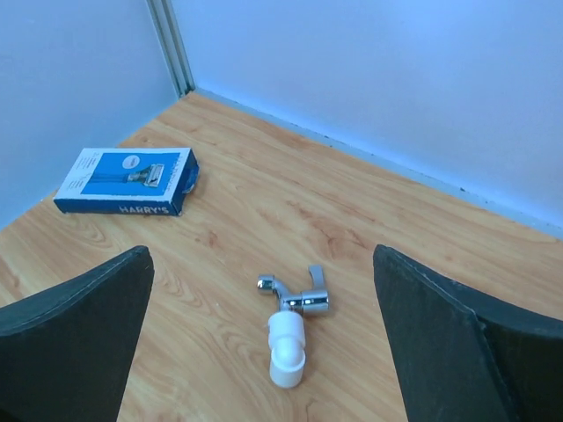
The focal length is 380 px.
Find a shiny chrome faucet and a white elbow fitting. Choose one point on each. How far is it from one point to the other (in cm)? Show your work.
Shiny chrome faucet: at (308, 302), depth ~ 41.0 cm
White elbow fitting: at (285, 321), depth ~ 38.3 cm
Gap in the image plane ~ 2.9 cm
Depth gap = 41.0 - 38.3 = 2.7 cm
Distance = sqrt(gap in the image plane**2 + depth gap**2) = sqrt(2.9**2 + 2.7**2) = 4.0 cm
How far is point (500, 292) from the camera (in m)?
0.421
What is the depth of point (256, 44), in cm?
60.3
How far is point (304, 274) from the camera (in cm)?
46.4
